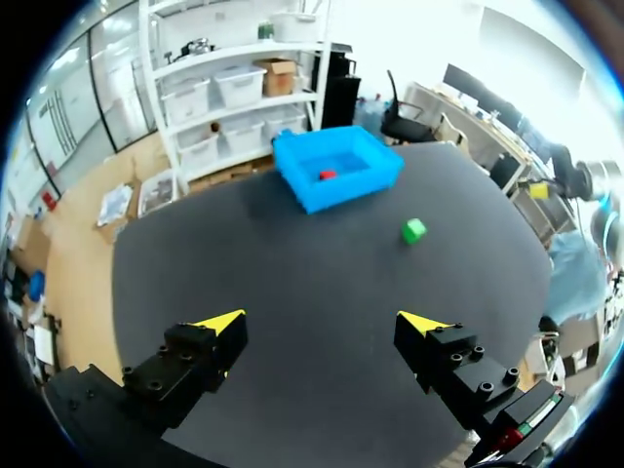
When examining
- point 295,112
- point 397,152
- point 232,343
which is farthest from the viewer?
point 295,112

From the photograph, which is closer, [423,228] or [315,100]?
[423,228]

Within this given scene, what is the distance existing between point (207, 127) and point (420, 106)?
269.5 cm

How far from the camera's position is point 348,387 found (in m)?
0.217

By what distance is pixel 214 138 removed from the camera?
1.144m

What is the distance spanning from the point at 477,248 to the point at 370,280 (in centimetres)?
29.8

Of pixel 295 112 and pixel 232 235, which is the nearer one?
pixel 232 235

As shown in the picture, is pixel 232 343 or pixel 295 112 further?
pixel 295 112

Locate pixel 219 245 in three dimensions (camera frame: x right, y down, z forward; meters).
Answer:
(-0.166, 0.011, 0.311)

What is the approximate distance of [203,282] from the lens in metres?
0.271

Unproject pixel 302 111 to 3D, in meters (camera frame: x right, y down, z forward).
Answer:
(-0.161, -1.129, 1.576)

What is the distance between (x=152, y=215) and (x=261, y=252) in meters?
0.268

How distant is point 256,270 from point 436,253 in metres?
0.326

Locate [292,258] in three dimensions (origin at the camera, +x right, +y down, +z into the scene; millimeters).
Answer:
(-43, 31, 315)

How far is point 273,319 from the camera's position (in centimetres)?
25.9

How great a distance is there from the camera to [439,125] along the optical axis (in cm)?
142.2

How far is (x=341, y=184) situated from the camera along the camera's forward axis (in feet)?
1.139

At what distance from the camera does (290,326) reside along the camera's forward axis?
0.257 m

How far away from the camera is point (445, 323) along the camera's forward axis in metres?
0.276

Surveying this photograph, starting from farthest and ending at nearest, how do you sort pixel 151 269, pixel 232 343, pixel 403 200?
pixel 403 200, pixel 151 269, pixel 232 343

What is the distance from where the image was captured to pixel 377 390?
21.5cm

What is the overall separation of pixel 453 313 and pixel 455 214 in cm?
25.8

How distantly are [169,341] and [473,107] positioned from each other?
3102 mm
